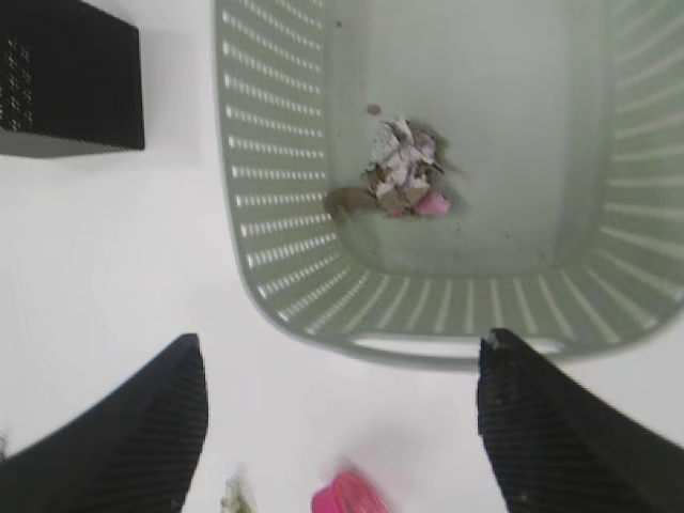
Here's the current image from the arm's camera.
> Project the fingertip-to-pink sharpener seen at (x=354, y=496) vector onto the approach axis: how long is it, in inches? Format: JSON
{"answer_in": 3.2}
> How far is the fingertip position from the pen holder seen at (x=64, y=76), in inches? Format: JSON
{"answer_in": 7.9}
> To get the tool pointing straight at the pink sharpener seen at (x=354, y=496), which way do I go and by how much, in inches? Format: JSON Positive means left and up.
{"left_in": -0.3, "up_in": -5.9}
